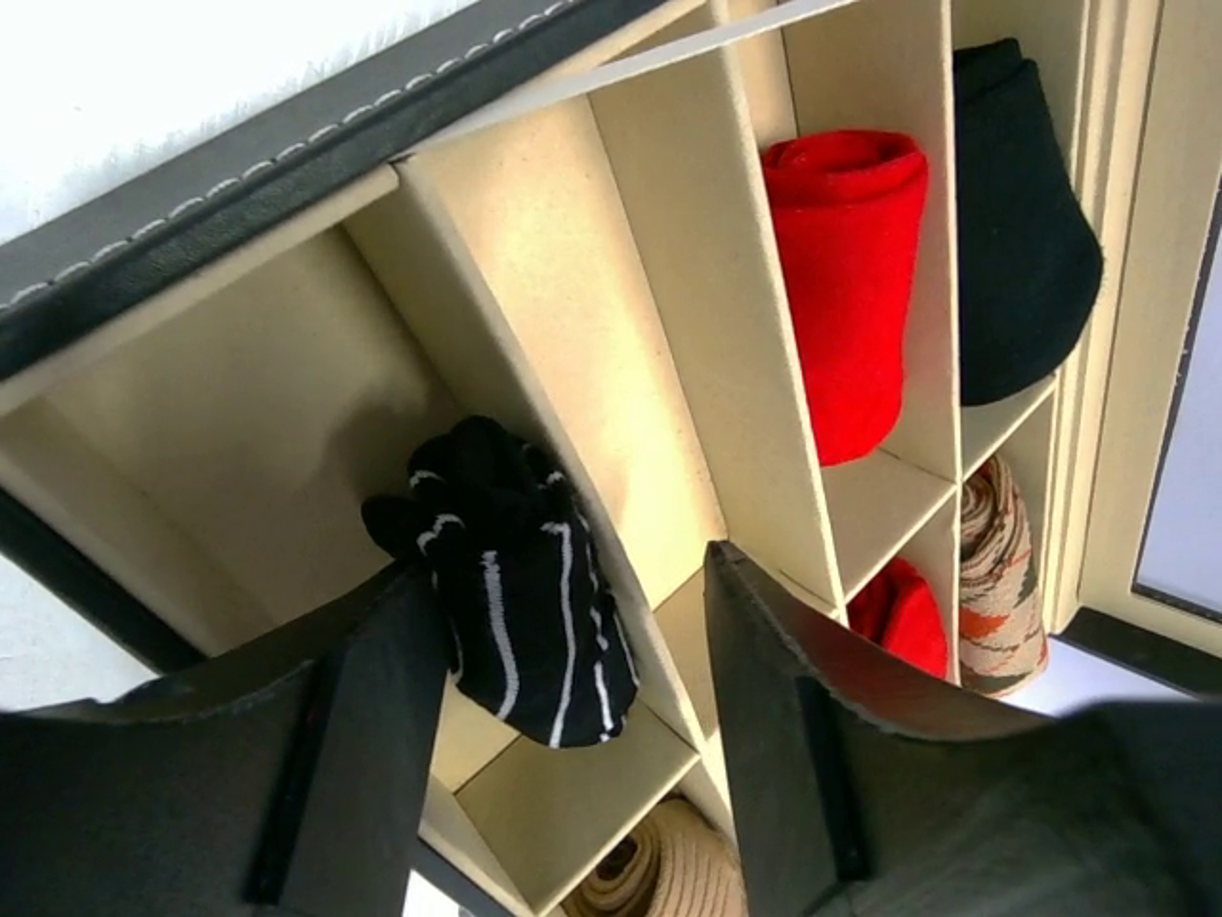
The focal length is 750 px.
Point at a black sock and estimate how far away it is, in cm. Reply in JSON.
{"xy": [1022, 209], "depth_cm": 19.3}
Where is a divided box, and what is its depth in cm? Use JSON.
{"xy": [231, 209], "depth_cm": 8.6}
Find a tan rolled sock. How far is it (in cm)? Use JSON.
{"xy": [669, 874], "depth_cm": 23.4}
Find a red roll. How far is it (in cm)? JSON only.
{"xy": [852, 287], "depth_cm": 16.5}
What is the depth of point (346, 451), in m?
0.153
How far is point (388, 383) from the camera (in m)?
0.153
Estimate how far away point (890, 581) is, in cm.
26.2
